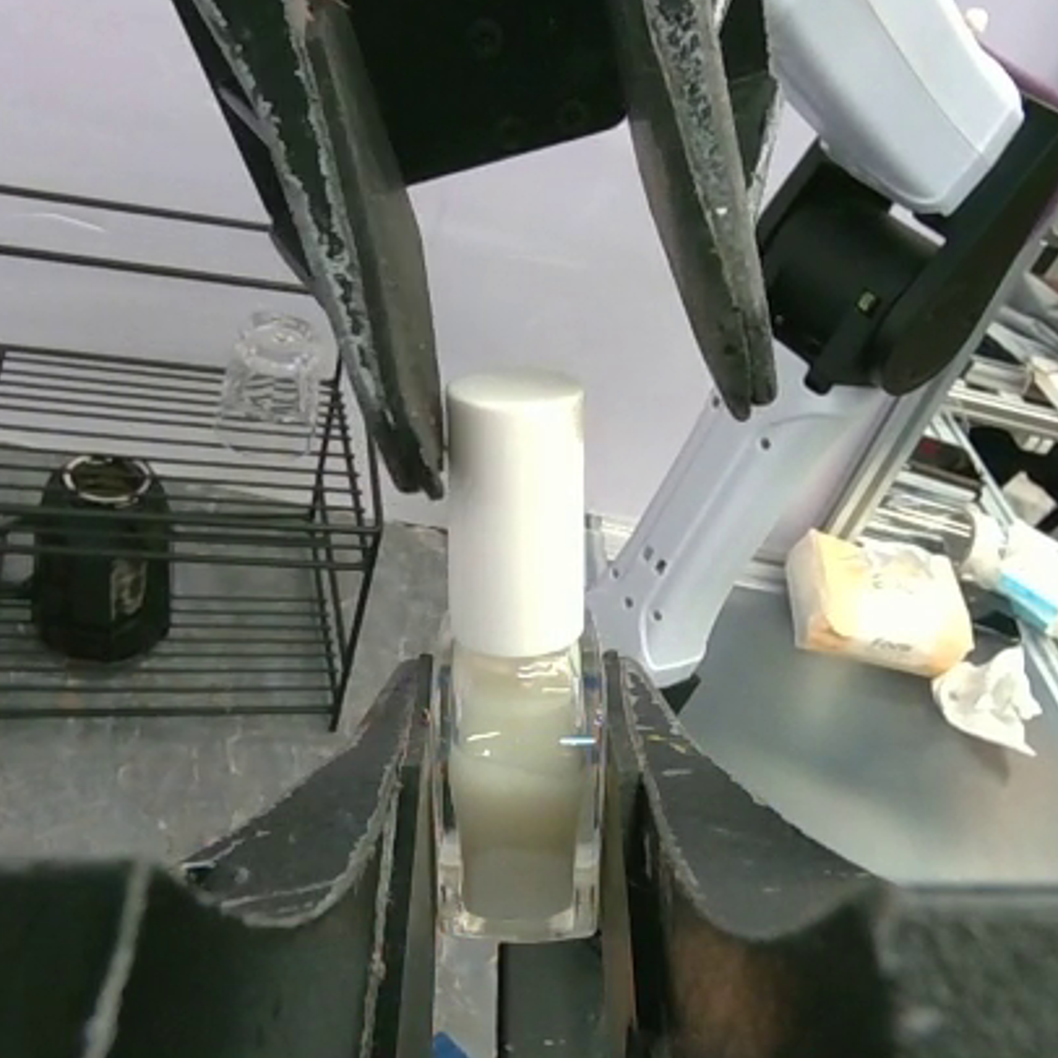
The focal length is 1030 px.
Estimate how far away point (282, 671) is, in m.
0.682
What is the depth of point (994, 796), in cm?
79.0
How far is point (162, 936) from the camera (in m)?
0.039
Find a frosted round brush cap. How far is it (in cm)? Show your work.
Position in the image: (514, 423)
Opposite edges: (514, 371), (518, 655)
Size in pixels = √((518 - 514)² + (655 - 371)²) = 284 px
Real size ≈ 3.2 cm
Distance = focal length × real size / size in pixels = 1030 × 3.2 / 284 = 11.6 cm
